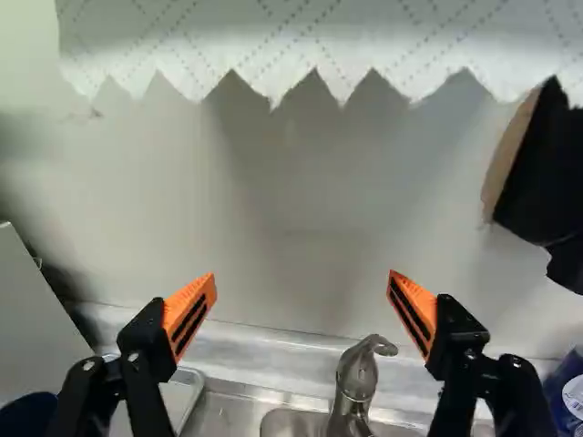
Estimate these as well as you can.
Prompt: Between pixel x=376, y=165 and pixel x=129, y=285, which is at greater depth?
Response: pixel x=129, y=285

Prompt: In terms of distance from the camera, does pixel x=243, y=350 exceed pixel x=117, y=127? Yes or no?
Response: yes

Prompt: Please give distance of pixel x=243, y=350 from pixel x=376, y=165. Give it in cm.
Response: 39

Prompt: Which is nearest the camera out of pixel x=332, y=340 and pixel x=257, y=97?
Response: pixel x=257, y=97

